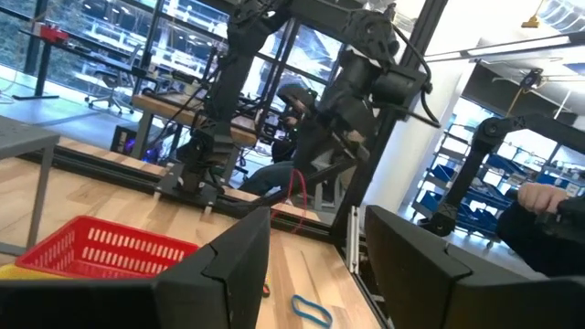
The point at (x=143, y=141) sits 6 ft from the camera.
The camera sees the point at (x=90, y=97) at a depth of 12 ft.
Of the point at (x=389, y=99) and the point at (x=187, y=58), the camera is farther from the point at (x=187, y=58).
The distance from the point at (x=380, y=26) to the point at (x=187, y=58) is 13 ft.
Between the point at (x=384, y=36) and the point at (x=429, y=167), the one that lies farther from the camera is the point at (x=429, y=167).
